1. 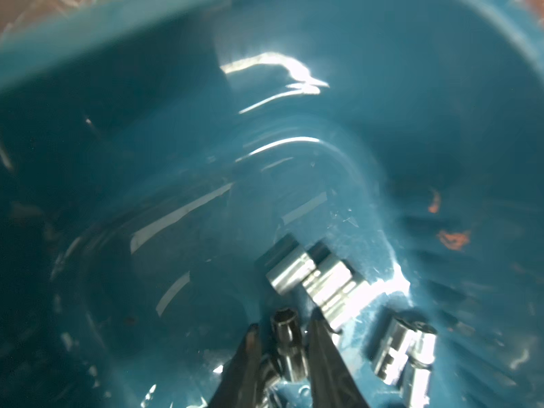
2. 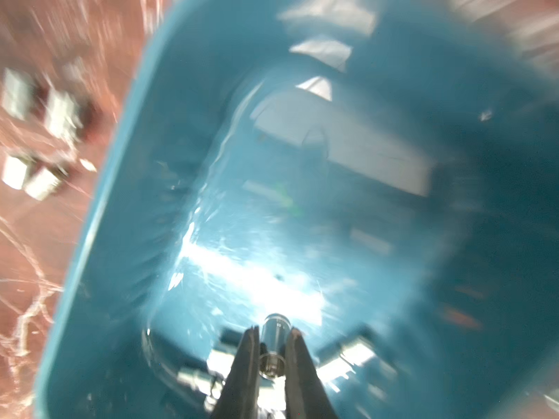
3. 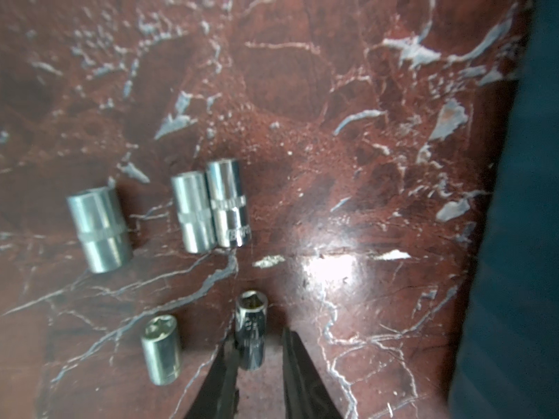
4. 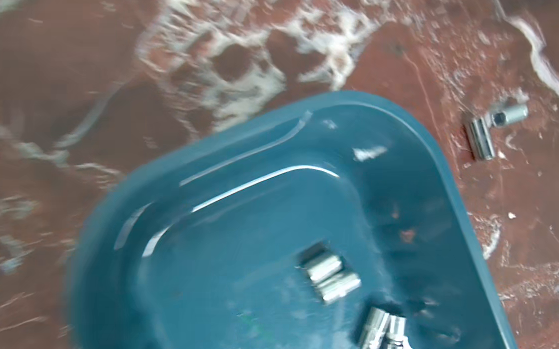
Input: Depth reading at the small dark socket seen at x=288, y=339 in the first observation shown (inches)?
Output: 3.8 inches
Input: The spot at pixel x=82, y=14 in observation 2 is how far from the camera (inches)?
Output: 5.5 inches
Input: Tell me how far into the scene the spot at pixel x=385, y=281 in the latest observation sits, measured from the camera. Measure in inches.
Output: 8.2 inches
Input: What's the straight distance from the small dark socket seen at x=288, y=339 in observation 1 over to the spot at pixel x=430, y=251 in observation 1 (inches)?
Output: 2.7 inches
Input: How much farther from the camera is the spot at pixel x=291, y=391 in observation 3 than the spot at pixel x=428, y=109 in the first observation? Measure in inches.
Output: 0.8 inches
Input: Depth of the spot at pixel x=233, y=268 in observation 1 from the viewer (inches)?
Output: 4.0 inches
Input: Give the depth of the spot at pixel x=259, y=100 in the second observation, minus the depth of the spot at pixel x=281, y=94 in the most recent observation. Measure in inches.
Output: -3.2 inches
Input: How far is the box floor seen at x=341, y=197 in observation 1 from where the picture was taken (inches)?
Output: 4.0 inches
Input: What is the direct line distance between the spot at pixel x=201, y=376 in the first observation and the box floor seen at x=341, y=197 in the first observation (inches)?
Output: 3.8 inches
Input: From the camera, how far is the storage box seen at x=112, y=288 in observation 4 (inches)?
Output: 5.5 inches
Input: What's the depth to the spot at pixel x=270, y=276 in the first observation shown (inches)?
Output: 3.8 inches
